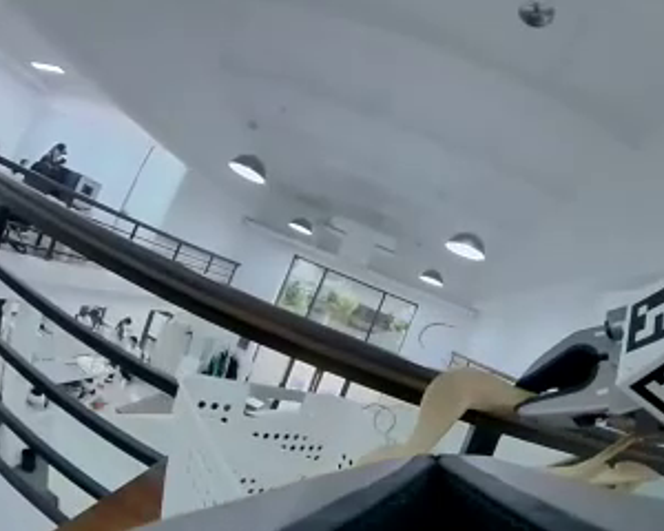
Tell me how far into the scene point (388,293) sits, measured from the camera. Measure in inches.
about 270.7 inches
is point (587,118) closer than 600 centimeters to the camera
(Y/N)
Y
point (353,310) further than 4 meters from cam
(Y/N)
Y
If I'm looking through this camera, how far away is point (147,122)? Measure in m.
about 4.535 meters
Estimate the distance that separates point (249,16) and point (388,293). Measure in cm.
about 524.5 centimeters
